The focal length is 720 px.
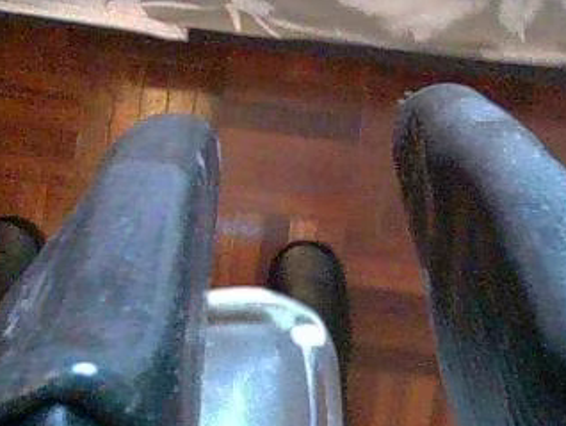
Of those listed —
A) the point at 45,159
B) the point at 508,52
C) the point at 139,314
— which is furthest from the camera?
the point at 45,159

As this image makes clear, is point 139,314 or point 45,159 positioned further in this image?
point 45,159

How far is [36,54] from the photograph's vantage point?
0.66 metres

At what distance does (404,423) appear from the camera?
0.68 m

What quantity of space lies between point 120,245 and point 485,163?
0.04 m

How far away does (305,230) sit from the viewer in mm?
669

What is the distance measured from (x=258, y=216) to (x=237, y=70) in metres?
0.14

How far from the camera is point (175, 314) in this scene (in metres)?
0.06

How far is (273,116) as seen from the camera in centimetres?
66.0

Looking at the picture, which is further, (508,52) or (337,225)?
(337,225)

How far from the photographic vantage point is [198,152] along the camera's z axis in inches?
3.15

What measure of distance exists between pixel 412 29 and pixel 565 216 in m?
0.41

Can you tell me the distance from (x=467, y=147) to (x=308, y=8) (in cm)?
37.7

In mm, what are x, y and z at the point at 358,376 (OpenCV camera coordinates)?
(70, 154, 676)

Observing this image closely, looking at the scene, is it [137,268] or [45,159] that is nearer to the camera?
[137,268]

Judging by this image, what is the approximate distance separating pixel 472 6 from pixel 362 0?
0.213ft

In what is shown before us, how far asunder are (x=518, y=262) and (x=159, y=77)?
2.048ft

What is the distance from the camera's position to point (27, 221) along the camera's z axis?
0.67 meters

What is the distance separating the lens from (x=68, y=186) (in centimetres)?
66.4

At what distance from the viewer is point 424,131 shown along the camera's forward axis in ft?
0.29

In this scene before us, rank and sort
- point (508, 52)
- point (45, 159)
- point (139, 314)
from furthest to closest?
point (45, 159) → point (508, 52) → point (139, 314)

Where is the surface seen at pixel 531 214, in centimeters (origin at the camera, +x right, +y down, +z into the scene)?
(2.3, 0.0, 6.4)

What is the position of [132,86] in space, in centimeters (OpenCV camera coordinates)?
(-14.1, -11.8, 65.7)
